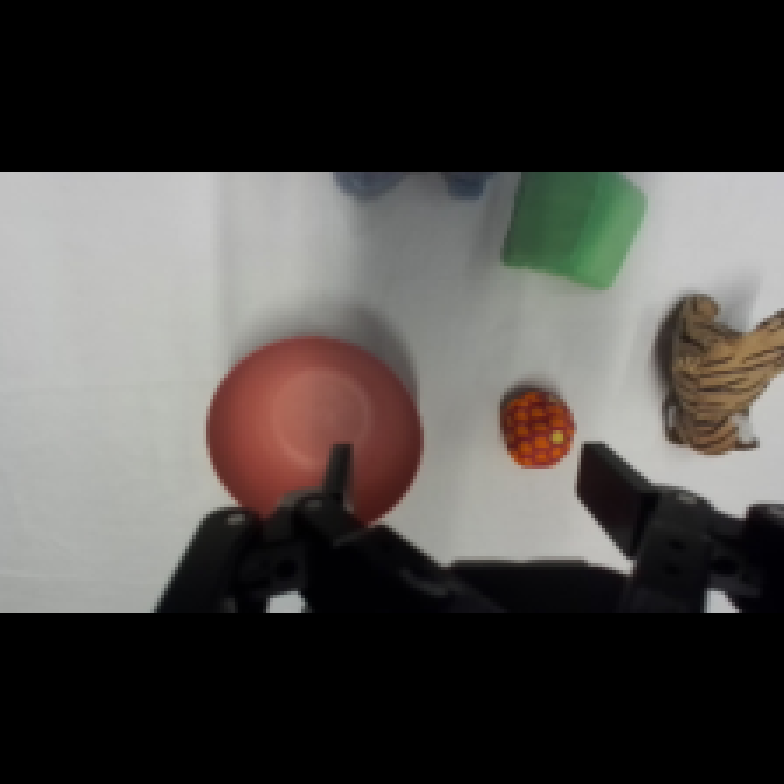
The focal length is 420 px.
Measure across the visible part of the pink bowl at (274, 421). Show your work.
Real span ~ 17.4 cm
Edge pixels: (212, 422), (421, 437)
Apparent span = sqrt((421 - 212)**2 + (437 - 422)**2) = 210 px
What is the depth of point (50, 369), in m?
0.381
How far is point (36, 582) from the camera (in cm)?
44.6
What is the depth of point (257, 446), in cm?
39.1
